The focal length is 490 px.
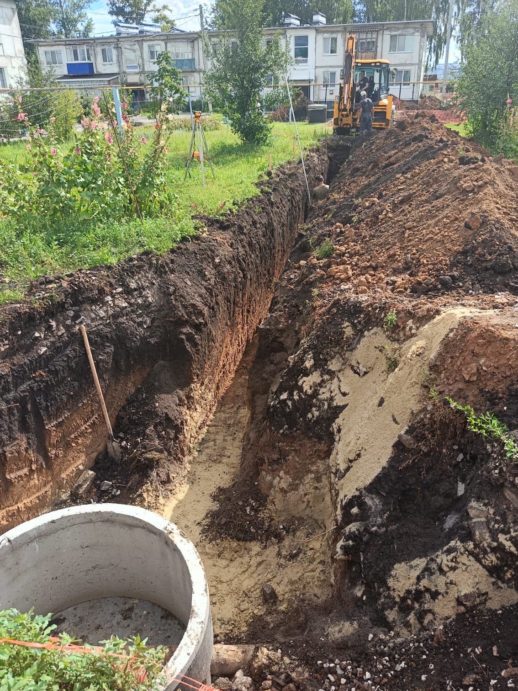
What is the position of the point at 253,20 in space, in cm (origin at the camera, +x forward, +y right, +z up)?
(1552, -18, 1026)

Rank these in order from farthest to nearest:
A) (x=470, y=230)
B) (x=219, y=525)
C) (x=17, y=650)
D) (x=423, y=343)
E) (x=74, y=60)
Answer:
(x=74, y=60) → (x=470, y=230) → (x=219, y=525) → (x=423, y=343) → (x=17, y=650)

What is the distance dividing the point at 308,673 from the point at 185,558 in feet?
3.72

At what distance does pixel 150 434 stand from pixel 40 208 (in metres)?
3.88

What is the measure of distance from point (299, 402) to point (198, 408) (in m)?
2.06

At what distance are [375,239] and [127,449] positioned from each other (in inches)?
196

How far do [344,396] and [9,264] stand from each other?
14.6 ft

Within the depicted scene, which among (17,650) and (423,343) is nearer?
(17,650)

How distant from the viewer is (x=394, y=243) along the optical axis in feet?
24.0

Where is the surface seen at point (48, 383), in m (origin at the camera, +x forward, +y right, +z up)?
(5.16, -2.20, -0.39)

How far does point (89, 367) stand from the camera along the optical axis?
5608 millimetres

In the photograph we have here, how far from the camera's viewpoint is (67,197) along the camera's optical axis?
281 inches

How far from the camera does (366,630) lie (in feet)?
11.3

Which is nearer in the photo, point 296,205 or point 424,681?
point 424,681

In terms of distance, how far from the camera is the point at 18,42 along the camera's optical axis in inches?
1155

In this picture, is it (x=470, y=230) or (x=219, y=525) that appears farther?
(x=470, y=230)

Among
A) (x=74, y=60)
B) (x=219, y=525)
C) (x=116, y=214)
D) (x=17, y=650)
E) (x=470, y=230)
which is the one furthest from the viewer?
(x=74, y=60)

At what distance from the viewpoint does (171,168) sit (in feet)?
38.1

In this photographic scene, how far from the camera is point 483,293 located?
17.6 feet

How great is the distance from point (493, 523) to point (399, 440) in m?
0.99

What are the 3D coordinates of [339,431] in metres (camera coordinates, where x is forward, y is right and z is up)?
(4.85, 0.79, -0.84)

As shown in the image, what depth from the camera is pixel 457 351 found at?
4024mm

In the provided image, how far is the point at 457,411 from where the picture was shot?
378 cm
